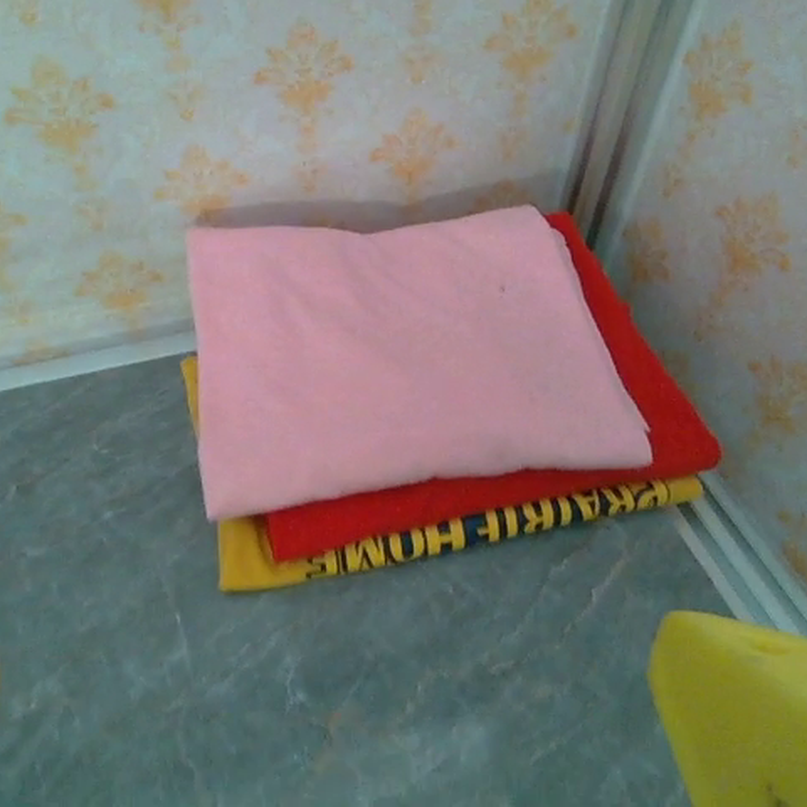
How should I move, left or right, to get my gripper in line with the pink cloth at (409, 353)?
Right
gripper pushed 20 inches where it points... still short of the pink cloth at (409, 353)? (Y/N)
N
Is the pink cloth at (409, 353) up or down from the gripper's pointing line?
Down
